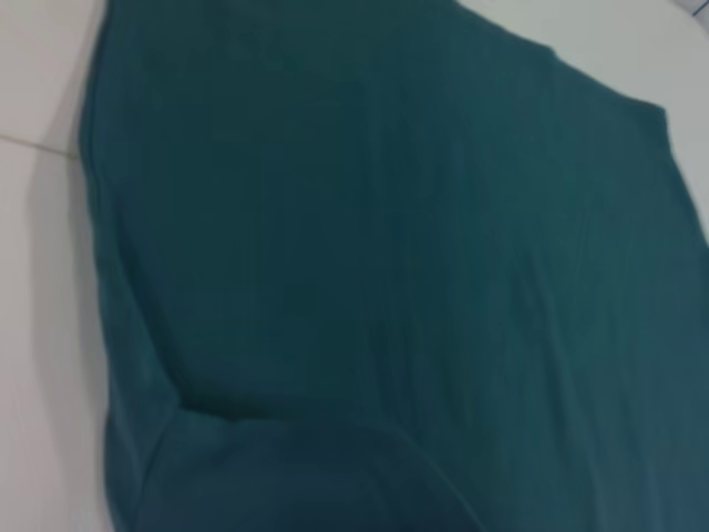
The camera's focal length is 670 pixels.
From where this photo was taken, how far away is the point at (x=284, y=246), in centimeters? About 34.0cm.
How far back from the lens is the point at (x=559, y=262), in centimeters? About 46.5cm.
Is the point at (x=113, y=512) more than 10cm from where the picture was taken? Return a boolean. True
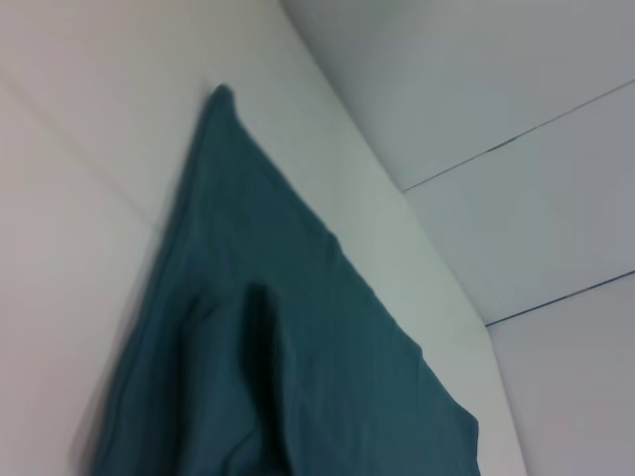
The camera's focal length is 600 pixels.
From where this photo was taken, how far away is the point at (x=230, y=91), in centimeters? About 50.9cm.
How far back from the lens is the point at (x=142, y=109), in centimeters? About 38.5cm.
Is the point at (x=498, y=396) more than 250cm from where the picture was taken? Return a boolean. False
